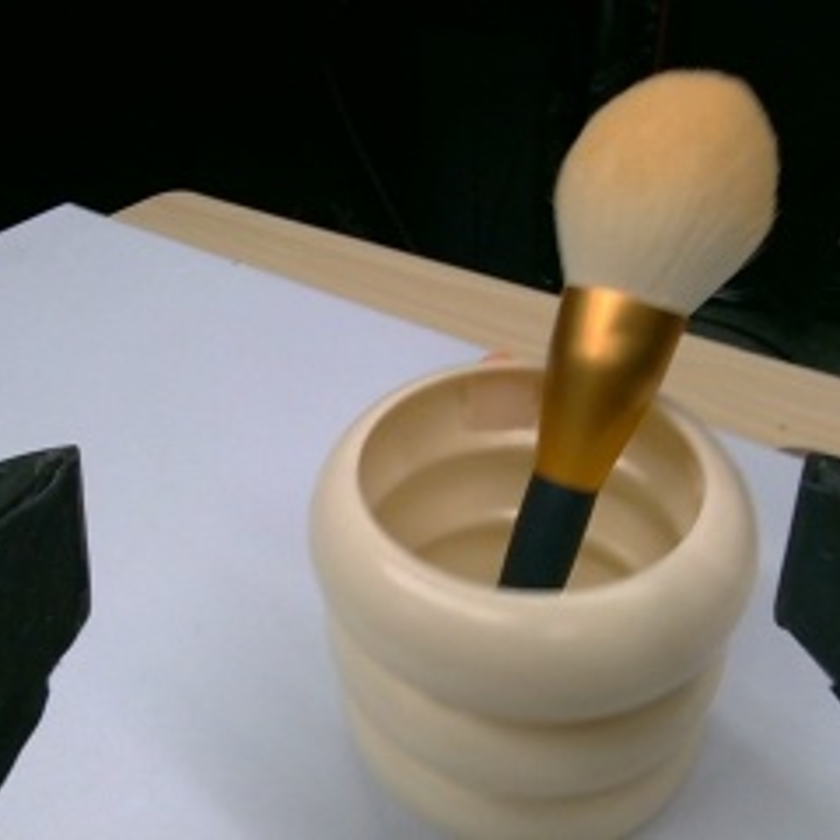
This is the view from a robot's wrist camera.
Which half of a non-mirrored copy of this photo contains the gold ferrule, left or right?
right

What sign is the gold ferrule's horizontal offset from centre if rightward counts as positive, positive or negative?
positive

